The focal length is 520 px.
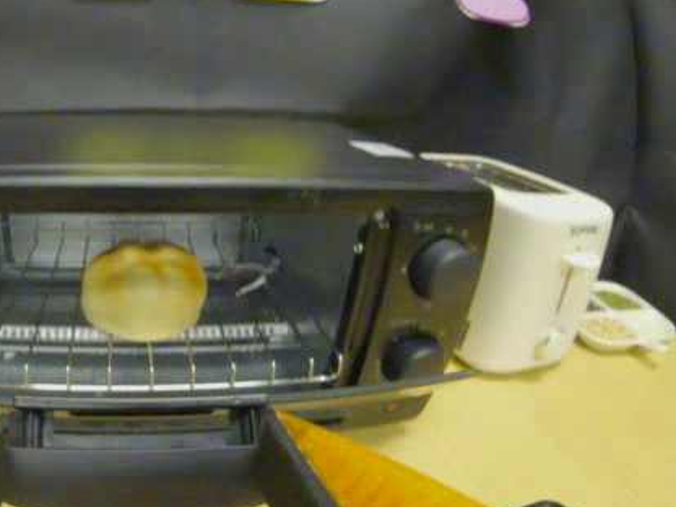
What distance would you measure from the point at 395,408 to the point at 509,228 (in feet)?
0.526

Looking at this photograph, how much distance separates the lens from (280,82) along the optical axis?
1.922ft

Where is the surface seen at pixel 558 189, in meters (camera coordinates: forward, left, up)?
(0.413, -0.194, 0.055)

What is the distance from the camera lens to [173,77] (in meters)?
0.530

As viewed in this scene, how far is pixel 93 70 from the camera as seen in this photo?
1.601 feet

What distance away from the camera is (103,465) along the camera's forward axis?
0.125m

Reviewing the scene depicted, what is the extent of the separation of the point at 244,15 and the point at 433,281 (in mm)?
458

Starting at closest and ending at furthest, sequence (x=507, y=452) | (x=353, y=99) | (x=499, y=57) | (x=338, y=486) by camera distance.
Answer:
(x=338, y=486)
(x=507, y=452)
(x=353, y=99)
(x=499, y=57)

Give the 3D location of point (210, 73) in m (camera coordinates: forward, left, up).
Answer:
(0.548, 0.133, 0.233)

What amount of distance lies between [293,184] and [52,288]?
236 millimetres

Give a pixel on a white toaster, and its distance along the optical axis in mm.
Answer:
(535, 265), 364 mm

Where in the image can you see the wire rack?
[54,346]

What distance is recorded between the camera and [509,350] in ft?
1.302

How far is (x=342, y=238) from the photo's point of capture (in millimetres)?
285

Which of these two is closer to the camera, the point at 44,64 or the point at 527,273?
the point at 527,273

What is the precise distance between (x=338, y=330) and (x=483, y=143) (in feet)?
1.844

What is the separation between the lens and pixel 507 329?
39.0 cm

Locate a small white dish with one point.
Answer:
[623, 322]

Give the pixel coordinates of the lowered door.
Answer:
(132, 397)

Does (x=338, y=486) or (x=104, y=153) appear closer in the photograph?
(x=338, y=486)

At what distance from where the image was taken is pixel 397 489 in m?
0.111

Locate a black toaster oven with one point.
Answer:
(160, 255)
